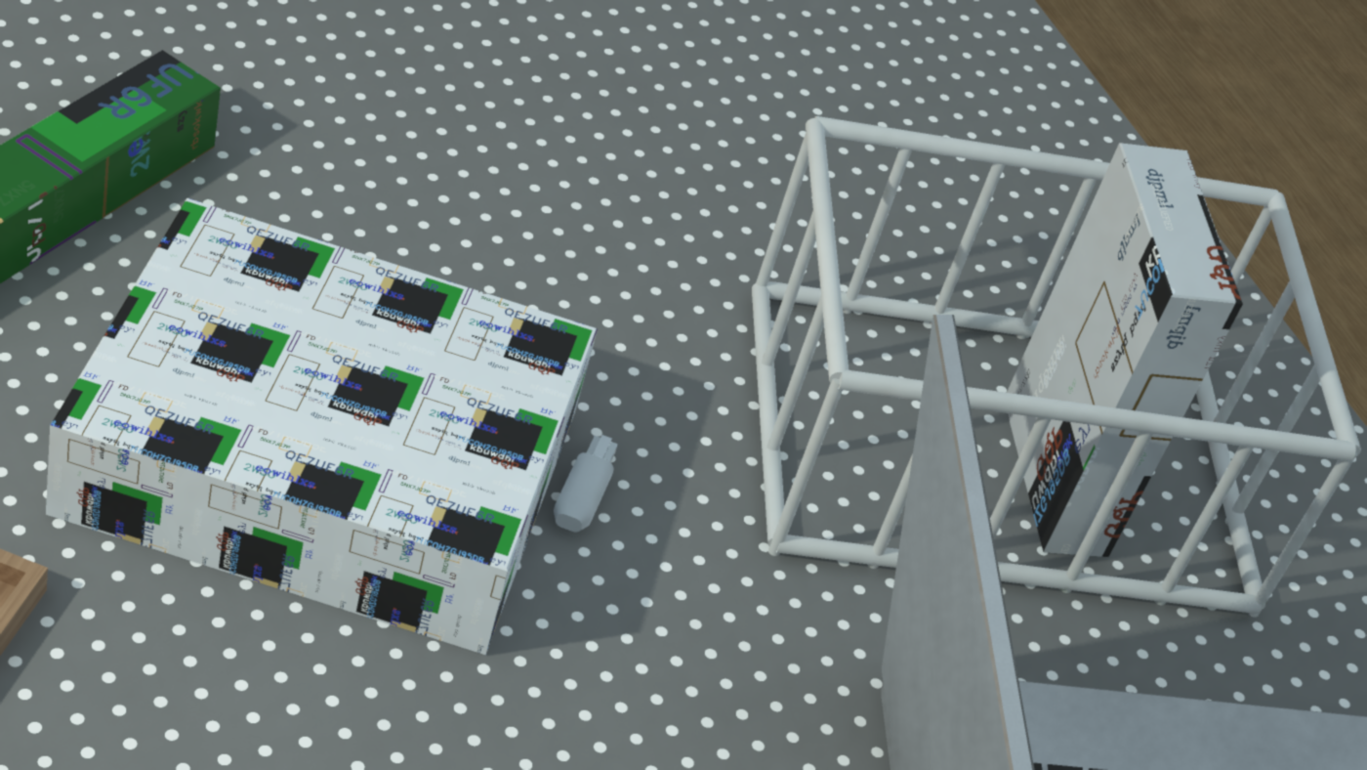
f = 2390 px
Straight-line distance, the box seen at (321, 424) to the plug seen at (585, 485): 5.3 inches.
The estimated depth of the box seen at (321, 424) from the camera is 40.3 inches.
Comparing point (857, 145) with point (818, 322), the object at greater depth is point (857, 145).
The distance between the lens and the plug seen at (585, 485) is 43.1 inches.
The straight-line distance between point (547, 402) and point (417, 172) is 9.0 inches.
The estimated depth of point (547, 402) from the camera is 41.9 inches.
